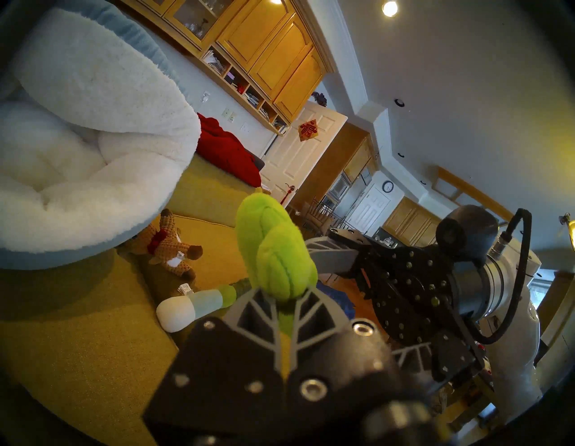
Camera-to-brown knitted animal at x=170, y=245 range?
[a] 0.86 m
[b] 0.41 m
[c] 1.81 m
[b]

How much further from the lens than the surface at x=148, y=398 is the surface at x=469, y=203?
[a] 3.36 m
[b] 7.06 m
[a]

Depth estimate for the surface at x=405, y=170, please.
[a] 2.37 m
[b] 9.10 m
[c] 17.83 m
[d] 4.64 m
[d]

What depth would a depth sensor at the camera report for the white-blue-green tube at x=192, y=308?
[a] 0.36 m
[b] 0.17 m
[a]

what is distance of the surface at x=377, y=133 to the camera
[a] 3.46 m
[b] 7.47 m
[a]

